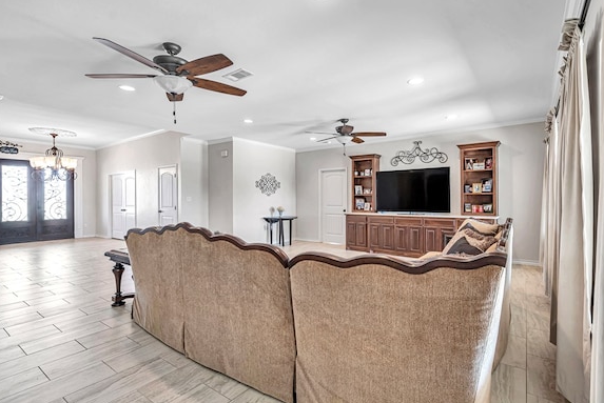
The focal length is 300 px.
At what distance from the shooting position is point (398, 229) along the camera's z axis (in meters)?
6.09

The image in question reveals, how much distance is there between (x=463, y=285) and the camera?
1.19 m

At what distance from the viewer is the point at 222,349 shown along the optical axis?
2.07m

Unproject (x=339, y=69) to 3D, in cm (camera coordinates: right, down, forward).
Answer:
(41, -142, 317)

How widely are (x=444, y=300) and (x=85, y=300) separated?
4.08 metres

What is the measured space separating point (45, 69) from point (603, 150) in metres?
4.62

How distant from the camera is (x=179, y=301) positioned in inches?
91.3

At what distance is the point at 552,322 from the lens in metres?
2.30

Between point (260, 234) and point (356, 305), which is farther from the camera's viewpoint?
point (260, 234)

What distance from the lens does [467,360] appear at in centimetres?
125

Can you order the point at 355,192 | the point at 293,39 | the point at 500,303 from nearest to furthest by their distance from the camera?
the point at 500,303
the point at 293,39
the point at 355,192

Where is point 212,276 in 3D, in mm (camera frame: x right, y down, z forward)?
(-590, 495, 2024)

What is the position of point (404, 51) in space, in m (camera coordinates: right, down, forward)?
(0.97, -1.42, 2.74)

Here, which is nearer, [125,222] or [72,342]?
[72,342]

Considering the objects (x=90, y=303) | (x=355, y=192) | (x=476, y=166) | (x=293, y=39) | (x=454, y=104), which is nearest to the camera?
(x=293, y=39)

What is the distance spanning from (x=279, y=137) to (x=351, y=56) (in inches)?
161

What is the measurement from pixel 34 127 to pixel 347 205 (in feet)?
23.4

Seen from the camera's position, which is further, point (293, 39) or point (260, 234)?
point (260, 234)

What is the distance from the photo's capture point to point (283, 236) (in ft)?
25.8

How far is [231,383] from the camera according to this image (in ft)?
6.68

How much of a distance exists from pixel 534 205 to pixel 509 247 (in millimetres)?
3849

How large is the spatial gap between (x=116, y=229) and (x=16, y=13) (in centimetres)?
768

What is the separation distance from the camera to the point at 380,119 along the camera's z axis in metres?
5.15
